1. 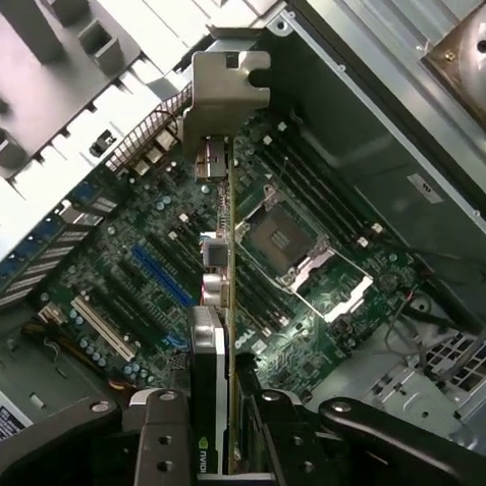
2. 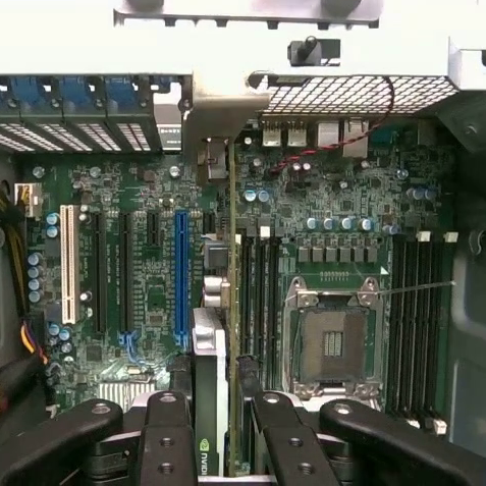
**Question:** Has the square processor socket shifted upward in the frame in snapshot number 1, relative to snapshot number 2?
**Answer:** yes

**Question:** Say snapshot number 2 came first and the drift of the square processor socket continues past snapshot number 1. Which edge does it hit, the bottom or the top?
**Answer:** the top

